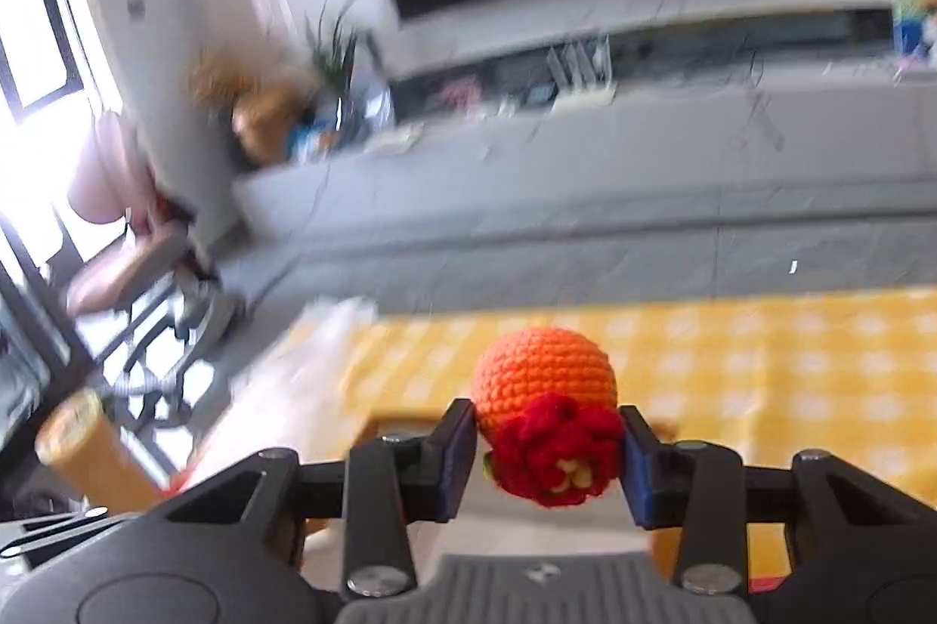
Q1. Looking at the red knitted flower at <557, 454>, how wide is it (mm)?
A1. 25

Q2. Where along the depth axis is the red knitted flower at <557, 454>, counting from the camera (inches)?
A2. 4

